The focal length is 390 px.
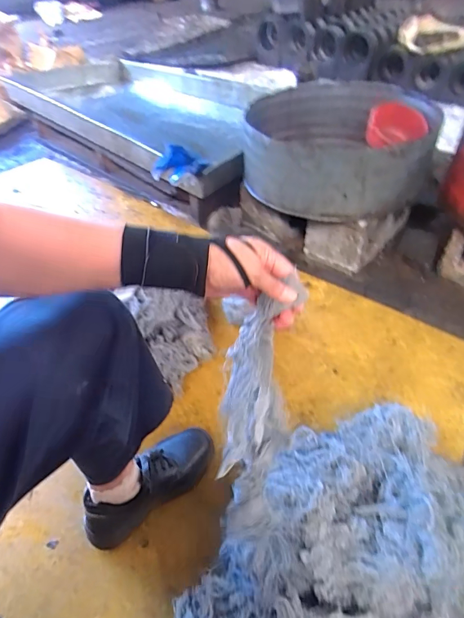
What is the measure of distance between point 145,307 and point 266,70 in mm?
2206

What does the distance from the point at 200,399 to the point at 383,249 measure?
2.432 feet

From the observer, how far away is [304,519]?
60.0 cm

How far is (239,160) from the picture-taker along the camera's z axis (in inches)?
51.28

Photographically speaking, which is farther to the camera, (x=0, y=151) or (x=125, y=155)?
(x=0, y=151)

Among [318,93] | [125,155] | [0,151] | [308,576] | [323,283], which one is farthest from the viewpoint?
[0,151]

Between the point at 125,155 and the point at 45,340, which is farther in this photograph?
the point at 125,155

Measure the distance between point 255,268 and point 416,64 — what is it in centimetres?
254.6

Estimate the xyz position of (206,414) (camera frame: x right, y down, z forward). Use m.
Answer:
(-0.056, 0.233, 0.863)

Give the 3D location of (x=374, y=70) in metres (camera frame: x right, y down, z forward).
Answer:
(0.836, -1.406, 2.301)

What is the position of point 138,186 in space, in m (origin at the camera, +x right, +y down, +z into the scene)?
(-0.379, -0.499, 1.593)

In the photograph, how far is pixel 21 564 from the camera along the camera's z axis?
67.1cm

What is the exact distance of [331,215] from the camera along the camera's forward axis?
105.8cm

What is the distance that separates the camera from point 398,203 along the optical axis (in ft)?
3.366

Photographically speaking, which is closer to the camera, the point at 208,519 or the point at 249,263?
the point at 249,263

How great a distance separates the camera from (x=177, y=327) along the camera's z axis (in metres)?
0.938

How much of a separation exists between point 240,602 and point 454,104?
2382 millimetres

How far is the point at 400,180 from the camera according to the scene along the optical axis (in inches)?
38.61

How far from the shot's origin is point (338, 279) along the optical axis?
1.180 meters

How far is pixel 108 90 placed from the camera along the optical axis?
2.096 meters

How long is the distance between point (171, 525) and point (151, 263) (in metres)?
0.553

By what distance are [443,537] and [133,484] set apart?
48.3 centimetres

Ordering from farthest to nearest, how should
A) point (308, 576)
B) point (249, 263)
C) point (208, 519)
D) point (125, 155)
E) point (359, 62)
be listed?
point (359, 62)
point (125, 155)
point (208, 519)
point (308, 576)
point (249, 263)
